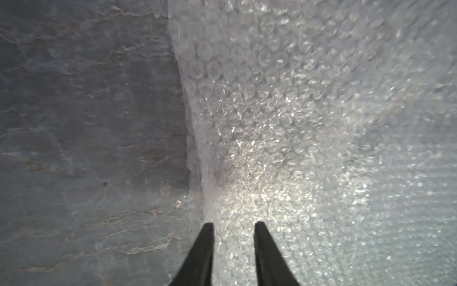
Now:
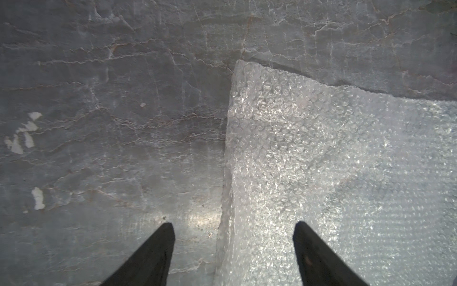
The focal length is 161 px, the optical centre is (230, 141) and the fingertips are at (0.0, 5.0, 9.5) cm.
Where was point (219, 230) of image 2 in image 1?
[190, 197]
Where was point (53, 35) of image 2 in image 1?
out of view
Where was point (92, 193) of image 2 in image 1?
out of view
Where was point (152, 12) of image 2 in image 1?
out of view
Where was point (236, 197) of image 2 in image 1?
[205, 144]
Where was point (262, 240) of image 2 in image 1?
[255, 208]
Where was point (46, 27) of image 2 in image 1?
out of view
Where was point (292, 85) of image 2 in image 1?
out of view
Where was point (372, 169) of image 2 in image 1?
[430, 95]
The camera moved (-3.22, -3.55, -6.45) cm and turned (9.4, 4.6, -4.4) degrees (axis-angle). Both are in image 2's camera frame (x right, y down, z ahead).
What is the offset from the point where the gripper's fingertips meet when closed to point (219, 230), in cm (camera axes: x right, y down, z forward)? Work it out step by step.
Same point in image 1: (190, 197)
Lens distortion: small
Without the rotation = (190, 197) rotated by (-9.4, -4.6, 4.4) degrees = (167, 226)
Parallax in x = 167 - 219 = -52 px
Pixels from centre = 167 - 230 = -63 px
Depth = (focal length × move right - pixels from centre × move ahead) / parallax = (161 × (-3.22) - (-63) × (-6.45)) / (-52) = (-518.42 - 406.35) / (-52) = -924.77 / (-52) = 17.8 cm
Right of the camera ≈ -1.2 cm
Down from the camera ≈ 9.3 cm
From the fingertips = (right, down, depth) - fingertips = (-1.2, 9.3, 17.8) - (0.0, 5.0, 9.5) = (-1.2, 4.3, 8.3) cm
Would the fingertips close on that exact spot? no
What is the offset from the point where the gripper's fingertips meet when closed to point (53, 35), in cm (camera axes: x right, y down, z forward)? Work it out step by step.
Same point in image 1: out of view, so can't triangulate
Estimated depth ≈ 13.5 cm
Right of the camera ≈ -15.0 cm
Down from the camera ≈ -8.3 cm
From the fingertips = (right, down, depth) - fingertips = (-15.0, -8.3, 13.5) - (0.0, 5.0, 9.5) = (-15.0, -13.3, 4.0) cm
Would the fingertips close on that exact spot? no
